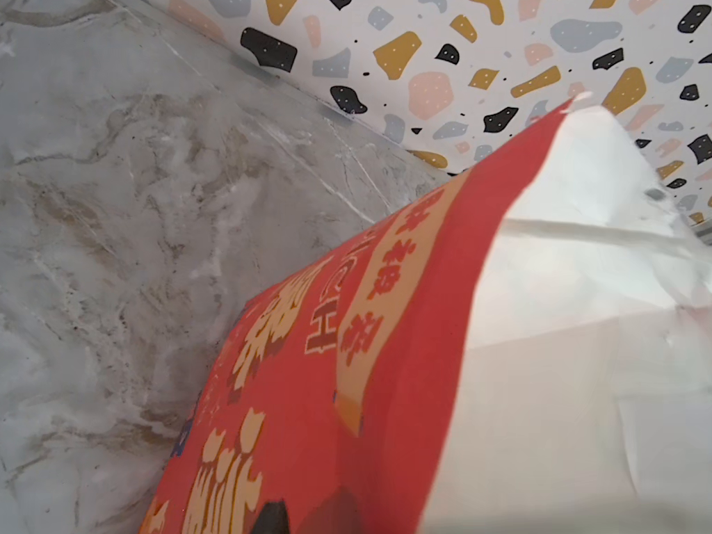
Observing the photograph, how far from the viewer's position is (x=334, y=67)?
481mm

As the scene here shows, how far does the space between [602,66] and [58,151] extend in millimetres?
496

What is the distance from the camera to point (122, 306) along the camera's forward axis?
0.30 meters

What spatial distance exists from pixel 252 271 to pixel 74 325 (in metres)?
0.13

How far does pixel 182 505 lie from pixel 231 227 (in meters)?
0.22

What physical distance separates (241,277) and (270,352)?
0.631 ft

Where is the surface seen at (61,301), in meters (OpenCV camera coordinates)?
(-0.179, 0.019, 0.279)

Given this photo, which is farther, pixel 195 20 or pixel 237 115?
pixel 195 20

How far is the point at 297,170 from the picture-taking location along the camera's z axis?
1.404ft

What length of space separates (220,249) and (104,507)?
17.1cm

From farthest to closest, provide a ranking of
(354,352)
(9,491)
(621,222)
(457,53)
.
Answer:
(457,53) → (9,491) → (621,222) → (354,352)

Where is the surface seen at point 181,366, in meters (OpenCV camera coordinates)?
(-0.117, 0.062, 0.309)

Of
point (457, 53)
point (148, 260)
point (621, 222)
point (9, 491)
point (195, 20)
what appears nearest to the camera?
point (621, 222)

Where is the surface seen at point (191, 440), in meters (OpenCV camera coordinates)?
(-0.082, 0.080, 0.230)

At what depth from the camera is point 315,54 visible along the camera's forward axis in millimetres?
466

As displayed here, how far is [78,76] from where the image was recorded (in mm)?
332

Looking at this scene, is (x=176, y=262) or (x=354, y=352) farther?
(x=176, y=262)

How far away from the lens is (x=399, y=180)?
512 millimetres

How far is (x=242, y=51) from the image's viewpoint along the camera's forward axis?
0.46 meters

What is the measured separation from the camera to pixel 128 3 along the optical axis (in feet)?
1.25

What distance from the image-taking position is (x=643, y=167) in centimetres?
13.7

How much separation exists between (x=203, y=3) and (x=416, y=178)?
0.891 feet

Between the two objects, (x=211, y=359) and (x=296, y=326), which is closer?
(x=296, y=326)
